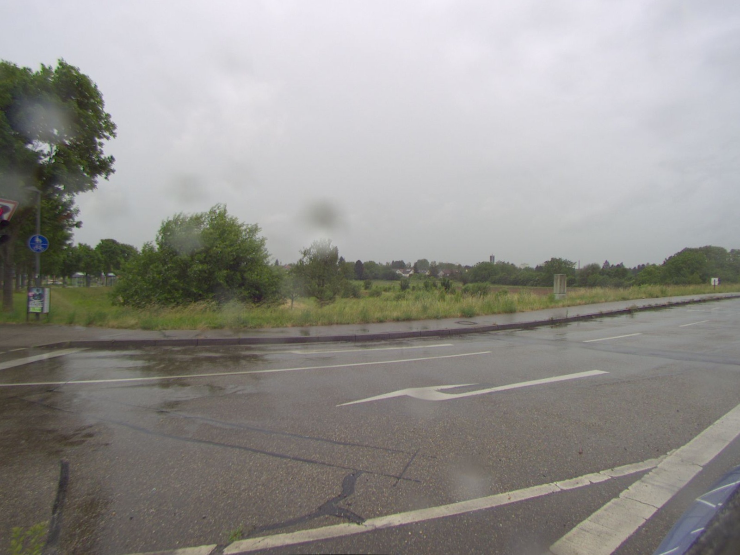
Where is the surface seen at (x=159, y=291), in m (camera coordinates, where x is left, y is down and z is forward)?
(9.64, 0.61, 20.46)

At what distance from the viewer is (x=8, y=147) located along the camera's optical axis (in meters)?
15.2

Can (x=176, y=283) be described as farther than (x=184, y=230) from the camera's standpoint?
No

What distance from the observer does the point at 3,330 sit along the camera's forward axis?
12.6 m

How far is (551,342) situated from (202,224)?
1892 centimetres

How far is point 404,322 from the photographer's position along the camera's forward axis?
1462 cm

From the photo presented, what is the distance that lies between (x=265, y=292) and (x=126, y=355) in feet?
44.2

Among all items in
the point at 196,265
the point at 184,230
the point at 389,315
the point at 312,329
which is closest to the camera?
the point at 312,329

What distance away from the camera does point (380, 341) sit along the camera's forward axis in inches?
458

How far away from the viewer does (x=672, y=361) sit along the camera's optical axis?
8517mm

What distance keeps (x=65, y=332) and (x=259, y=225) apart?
12.8 meters

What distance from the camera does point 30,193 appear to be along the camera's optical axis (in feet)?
54.8

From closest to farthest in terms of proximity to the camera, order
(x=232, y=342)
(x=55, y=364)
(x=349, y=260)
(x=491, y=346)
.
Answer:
(x=55, y=364), (x=491, y=346), (x=232, y=342), (x=349, y=260)

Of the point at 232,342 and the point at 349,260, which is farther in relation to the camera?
the point at 349,260

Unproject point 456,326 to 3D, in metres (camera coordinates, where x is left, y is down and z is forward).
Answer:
(-2.56, 1.40, 13.93)

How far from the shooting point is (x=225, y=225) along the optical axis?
25.2 metres

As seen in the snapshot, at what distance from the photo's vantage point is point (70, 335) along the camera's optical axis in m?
11.5

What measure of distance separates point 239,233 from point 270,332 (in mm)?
10351

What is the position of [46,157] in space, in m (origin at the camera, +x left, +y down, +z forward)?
(13.54, -4.85, 18.34)

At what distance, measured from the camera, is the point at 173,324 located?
43.7ft

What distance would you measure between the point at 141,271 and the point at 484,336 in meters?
17.5

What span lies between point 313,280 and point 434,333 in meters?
35.0

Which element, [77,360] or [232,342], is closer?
[77,360]
